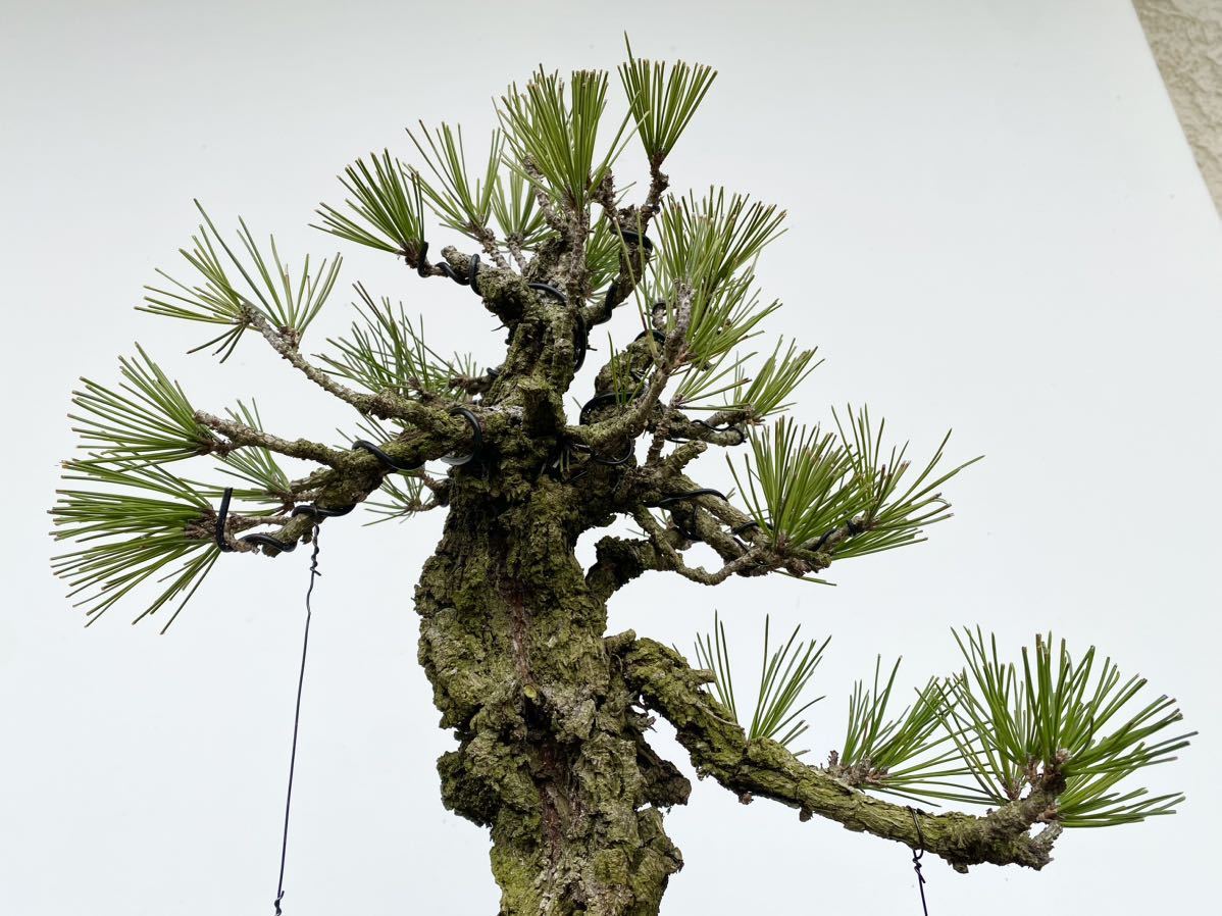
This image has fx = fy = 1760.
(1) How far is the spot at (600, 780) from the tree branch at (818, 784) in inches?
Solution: 4.0
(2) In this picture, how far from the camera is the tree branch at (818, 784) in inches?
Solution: 31.8
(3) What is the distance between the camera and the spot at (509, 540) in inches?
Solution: 33.1
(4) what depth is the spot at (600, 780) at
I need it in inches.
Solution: 31.2
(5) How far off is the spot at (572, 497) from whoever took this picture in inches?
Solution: 33.2
